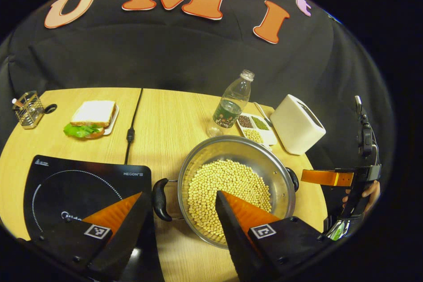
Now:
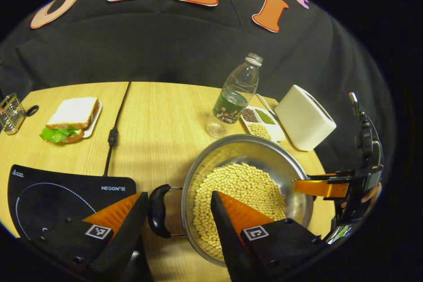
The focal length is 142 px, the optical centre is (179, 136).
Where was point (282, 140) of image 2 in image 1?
[274, 144]
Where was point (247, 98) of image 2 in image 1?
[241, 107]
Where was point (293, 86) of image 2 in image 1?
[288, 96]
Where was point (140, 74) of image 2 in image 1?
[150, 81]
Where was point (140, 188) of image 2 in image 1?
[153, 176]
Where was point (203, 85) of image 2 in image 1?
[206, 94]
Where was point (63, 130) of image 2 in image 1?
[87, 127]
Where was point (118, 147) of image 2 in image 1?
[134, 143]
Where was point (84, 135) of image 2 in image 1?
[104, 133]
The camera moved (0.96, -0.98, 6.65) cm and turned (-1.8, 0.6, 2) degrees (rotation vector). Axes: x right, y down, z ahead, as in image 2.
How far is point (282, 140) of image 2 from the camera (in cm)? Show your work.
In image 1: (274, 144)
Lens distortion: too large to triangulate
Estimated depth ≈ 36.3 cm
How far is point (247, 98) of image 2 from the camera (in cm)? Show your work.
In image 1: (241, 107)
Lens distortion: too large to triangulate
Estimated depth ≈ 23.9 cm
